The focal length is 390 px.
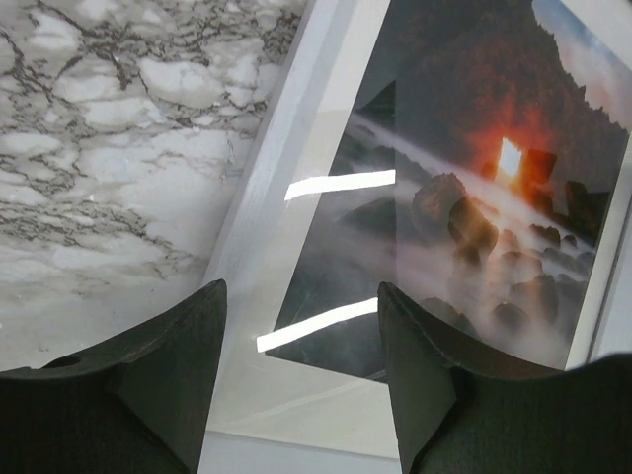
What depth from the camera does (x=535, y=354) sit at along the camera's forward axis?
308mm

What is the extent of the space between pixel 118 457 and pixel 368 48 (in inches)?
8.98

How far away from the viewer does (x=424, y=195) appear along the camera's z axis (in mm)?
245

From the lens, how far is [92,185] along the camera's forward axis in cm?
18.2

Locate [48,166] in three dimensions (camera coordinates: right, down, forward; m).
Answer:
(-0.124, -0.034, 0.175)

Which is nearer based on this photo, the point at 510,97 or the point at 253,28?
the point at 253,28

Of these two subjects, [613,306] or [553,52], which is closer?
[553,52]

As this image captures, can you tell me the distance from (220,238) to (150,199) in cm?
4.0

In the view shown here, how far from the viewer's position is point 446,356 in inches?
3.06

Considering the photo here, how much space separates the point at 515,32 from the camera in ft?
0.919

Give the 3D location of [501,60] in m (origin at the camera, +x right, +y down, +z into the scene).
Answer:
(0.130, -0.130, 0.275)

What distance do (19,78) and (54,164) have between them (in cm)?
3.9

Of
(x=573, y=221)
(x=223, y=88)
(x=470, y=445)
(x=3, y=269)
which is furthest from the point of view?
(x=573, y=221)

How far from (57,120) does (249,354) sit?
0.148 metres

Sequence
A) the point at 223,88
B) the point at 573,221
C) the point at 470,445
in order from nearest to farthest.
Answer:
the point at 470,445 → the point at 223,88 → the point at 573,221

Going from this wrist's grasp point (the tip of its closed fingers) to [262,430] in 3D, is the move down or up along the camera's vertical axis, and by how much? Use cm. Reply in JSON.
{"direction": "down", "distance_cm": 9.0}

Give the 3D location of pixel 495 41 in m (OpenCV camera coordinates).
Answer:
(0.125, -0.142, 0.271)

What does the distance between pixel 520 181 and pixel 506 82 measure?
0.238 feet

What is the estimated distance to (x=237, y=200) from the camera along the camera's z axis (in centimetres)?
20.9

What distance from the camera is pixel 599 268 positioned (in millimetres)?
335

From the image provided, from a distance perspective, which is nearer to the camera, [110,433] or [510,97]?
[110,433]

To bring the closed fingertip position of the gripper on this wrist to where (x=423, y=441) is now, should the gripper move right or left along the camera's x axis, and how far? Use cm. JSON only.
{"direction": "right", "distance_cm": 3.0}

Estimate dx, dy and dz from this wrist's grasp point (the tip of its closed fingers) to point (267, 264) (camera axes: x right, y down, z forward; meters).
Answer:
(-0.022, -0.007, 0.064)

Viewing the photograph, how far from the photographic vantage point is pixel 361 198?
0.749 ft

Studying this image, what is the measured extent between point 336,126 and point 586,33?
0.804ft

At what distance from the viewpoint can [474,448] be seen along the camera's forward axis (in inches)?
2.47

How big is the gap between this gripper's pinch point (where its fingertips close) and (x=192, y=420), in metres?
0.060
